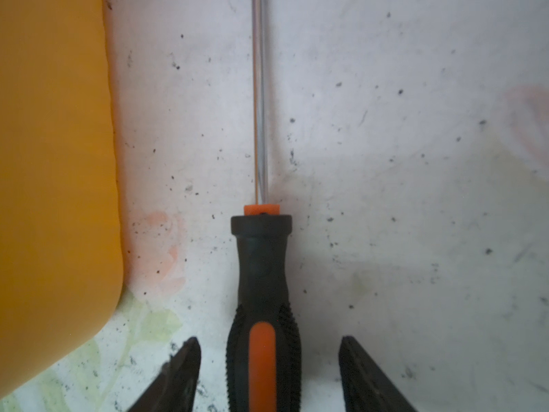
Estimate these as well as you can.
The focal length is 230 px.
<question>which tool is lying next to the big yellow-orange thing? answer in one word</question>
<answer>screwdriver</answer>
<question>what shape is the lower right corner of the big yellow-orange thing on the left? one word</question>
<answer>rounded</answer>
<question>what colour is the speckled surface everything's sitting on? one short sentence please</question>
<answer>it's mostly white with dark specks.</answer>
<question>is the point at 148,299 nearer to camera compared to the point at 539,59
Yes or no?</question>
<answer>No</answer>
